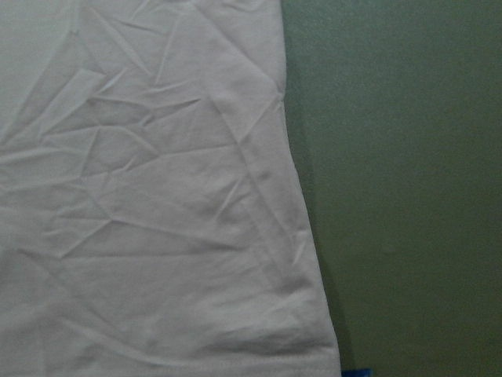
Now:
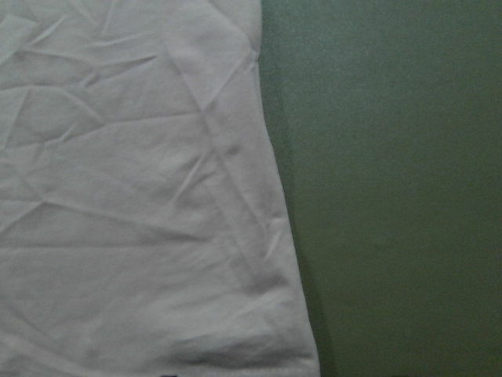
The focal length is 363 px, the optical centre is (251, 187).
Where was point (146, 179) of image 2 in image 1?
[193, 200]
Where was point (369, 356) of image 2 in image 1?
[381, 346]
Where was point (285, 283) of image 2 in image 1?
[309, 284]
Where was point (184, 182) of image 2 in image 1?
[224, 202]
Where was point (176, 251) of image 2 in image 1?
[218, 259]
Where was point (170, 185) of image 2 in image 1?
[213, 205]
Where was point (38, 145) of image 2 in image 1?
[106, 174]
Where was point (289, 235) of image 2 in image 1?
[312, 245]
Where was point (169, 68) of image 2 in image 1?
[210, 108]
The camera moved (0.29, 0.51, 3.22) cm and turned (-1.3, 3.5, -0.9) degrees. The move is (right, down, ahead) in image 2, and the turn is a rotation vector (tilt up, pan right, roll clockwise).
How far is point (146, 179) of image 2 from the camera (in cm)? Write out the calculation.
In image 1: (193, 200)
Lens distortion: small
Without the rotation = (193, 200) rotated by (1.3, -3.5, 0.9) degrees = (170, 191)
Shift in x = 170 - 146 = 24 px
Pixels from centre = 170 - 251 = -81 px
Depth = (focal length × move right - pixels from centre × move ahead) / shift = (363 × 0.29 - (-81) × 3.22) / 24 = (105.27 - (-260.82)) / 24 = 366.09 / 24 = 15.3 cm
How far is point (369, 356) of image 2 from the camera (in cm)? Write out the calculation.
In image 1: (381, 346)
Lens distortion: small
Without the rotation = (381, 346) rotated by (1.3, -3.5, 0.9) degrees = (353, 335)
Shift in y = 335 - 356 = -21 px
Pixels from centre = 335 - 187 = 148 px
Depth = (focal length × move down - pixels from centre × move ahead) / shift = (363 × 0.51 - 148 × 3.22) / (-21) = (185.13 - 476.56) / (-21) = -291.43 / (-21) = 13.9 cm
